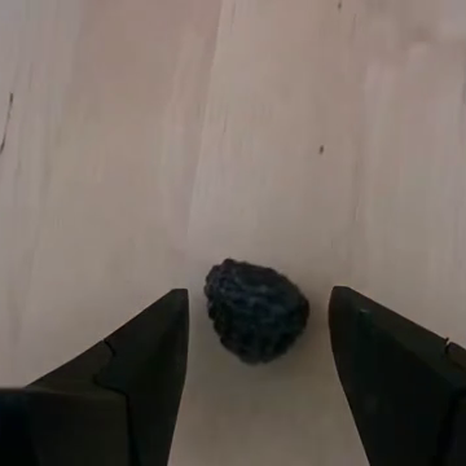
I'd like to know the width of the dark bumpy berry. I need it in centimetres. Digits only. 2.8
